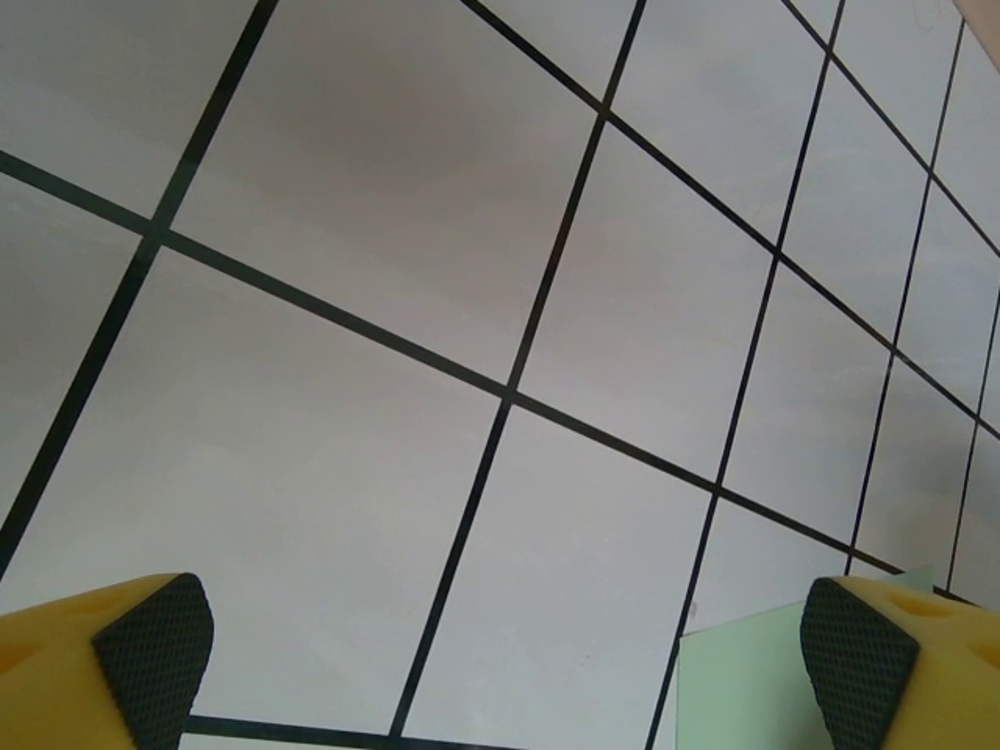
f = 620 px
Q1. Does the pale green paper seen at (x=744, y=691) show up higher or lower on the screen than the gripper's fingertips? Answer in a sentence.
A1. In the photo, the pale green paper seen at (x=744, y=691) appears lower than the gripper's fingertips.

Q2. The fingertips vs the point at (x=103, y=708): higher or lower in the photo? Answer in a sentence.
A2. The fingertips are higher in the photo.

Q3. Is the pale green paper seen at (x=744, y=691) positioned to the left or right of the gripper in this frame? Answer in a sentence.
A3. Aligning the TCP with the pale green paper requires a shift to the right.

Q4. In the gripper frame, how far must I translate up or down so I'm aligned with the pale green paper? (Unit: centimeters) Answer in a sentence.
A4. To bring the jaws onto the pale green paper vertically in the wrist view, the gripper should travel 14.4 cm down.

